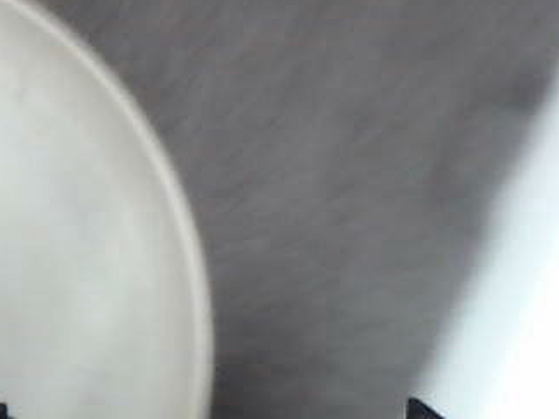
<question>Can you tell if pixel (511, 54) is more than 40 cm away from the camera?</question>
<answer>no</answer>
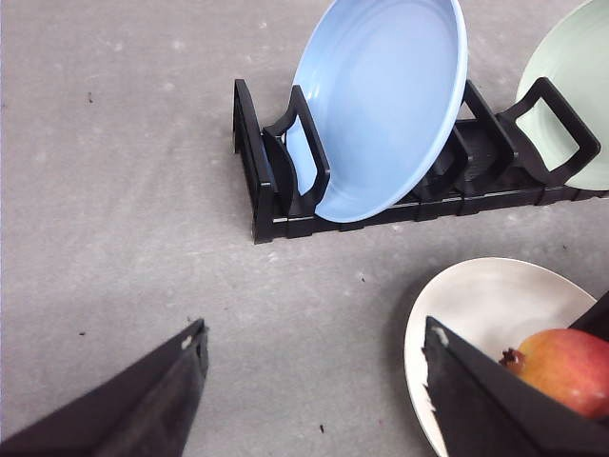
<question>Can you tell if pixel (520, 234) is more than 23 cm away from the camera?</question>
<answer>yes</answer>
